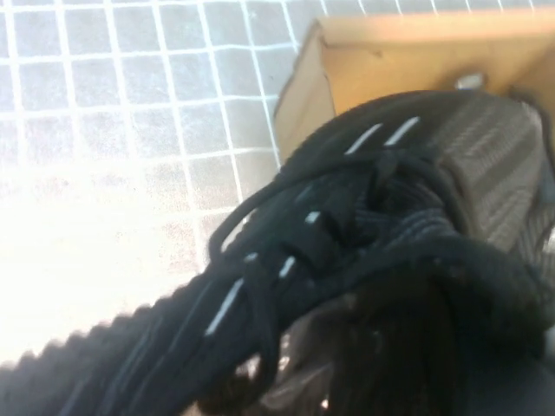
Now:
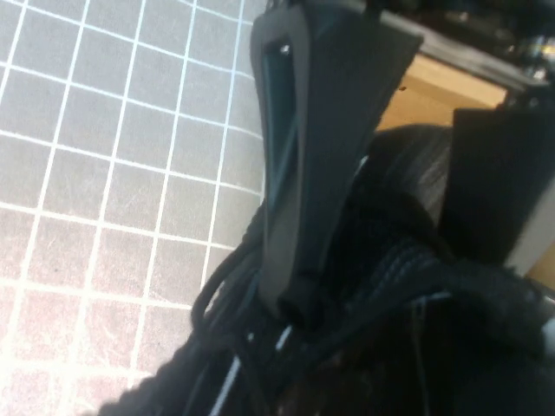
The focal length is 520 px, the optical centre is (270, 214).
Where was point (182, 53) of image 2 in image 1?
[170, 100]
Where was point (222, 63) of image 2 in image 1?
[209, 95]
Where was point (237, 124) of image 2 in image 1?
[241, 146]
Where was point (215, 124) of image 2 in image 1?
[221, 153]
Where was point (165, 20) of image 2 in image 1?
[144, 77]
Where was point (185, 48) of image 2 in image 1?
[170, 95]
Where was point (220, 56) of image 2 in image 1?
[205, 89]
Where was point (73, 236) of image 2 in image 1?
[131, 301]
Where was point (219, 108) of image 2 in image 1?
[221, 138]
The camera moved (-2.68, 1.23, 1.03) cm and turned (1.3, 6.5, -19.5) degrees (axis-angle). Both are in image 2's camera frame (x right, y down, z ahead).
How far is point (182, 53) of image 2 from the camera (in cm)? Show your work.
Same point in image 1: (170, 100)
Lens distortion: small
Without the rotation = (170, 100) rotated by (-1.3, -6.5, 19.5) degrees = (152, 72)
Parallax in x = 152 - 182 = -30 px
Pixels from centre = 152 - 270 = -118 px
Depth = (focal length * move right - pixels from centre * move ahead) / parallax = (520 * (-2.68) - (-118) * 1.03) / (-30) = (-1393.6 - (-121.54)) / (-30) = -1272.06 / (-30) = 42.4 cm
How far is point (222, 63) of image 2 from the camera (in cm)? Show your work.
Same point in image 1: (209, 95)
Lens distortion: small
Without the rotation = (209, 95) rotated by (-1.3, -6.5, 19.5) degrees = (192, 82)
Parallax in x = 192 - 222 = -30 px
Pixels from centre = 192 - 270 = -78 px
Depth = (focal length * move right - pixels from centre * move ahead) / parallax = (520 * (-2.68) - (-78) * 1.03) / (-30) = (-1393.6 - (-80.34)) / (-30) = -1313.26 / (-30) = 43.8 cm
